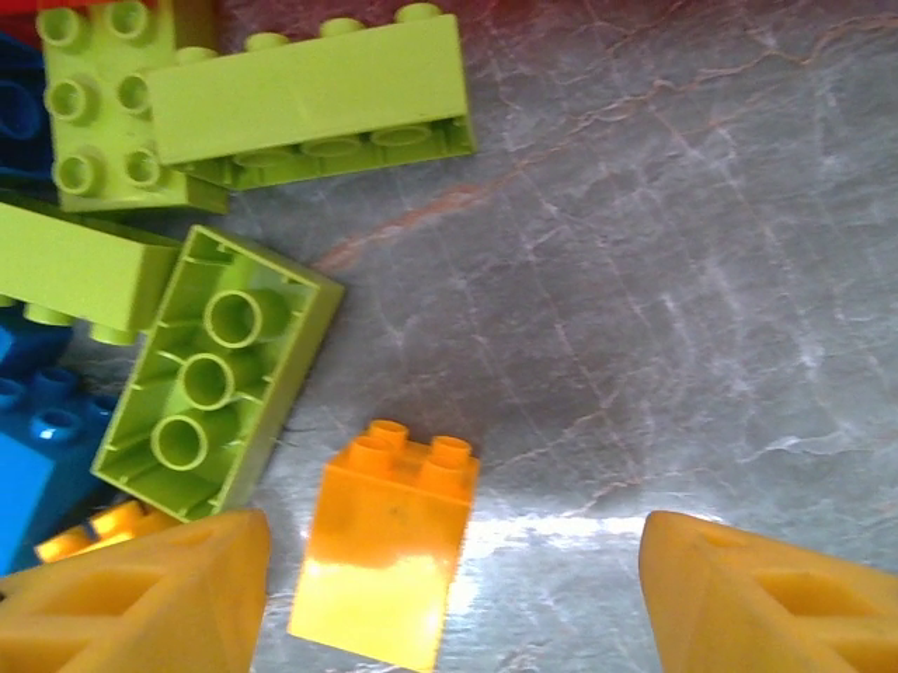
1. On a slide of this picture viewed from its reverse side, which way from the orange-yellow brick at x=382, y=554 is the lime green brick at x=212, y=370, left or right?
right
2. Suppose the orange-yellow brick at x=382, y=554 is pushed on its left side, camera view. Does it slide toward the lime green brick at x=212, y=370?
no
